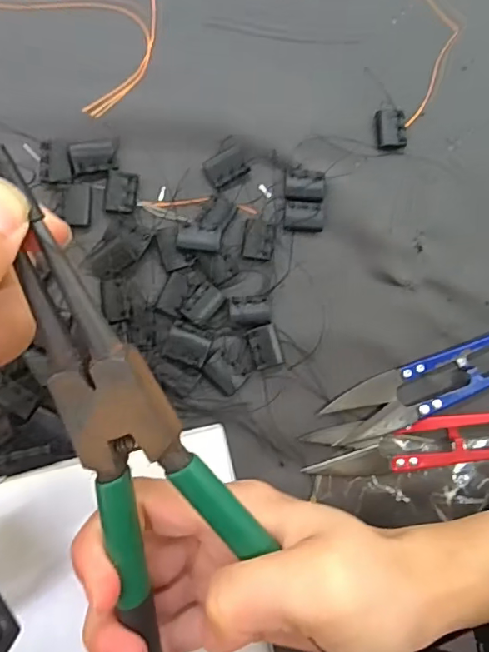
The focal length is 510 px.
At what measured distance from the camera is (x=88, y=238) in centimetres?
25.0

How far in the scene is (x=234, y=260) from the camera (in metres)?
0.25

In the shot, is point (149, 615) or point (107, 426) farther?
point (149, 615)

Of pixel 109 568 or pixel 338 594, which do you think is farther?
pixel 109 568

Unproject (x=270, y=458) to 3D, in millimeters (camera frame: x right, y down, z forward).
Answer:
(13, 62, 242)

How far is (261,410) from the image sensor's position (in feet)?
0.80

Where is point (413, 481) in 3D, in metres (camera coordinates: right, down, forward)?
(0.083, 0.076, 0.243)

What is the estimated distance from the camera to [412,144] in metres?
0.26

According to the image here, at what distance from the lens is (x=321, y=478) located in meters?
0.24

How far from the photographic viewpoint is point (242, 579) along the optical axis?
0.499ft

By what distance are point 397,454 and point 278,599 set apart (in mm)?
118

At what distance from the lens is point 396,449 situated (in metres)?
0.24

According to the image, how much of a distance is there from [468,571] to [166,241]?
187 millimetres

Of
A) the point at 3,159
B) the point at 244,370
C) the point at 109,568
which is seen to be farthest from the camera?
the point at 244,370

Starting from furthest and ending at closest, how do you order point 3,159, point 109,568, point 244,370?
point 244,370, point 109,568, point 3,159

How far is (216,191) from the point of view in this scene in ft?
0.82

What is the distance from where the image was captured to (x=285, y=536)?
6.53 inches

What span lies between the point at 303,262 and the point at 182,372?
0.260ft

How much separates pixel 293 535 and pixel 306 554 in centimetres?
1.6

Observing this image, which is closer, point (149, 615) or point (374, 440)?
point (149, 615)

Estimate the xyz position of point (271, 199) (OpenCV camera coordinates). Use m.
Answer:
(0.015, -0.063, 0.254)

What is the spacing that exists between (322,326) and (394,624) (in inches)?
5.17

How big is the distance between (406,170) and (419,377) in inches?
4.17
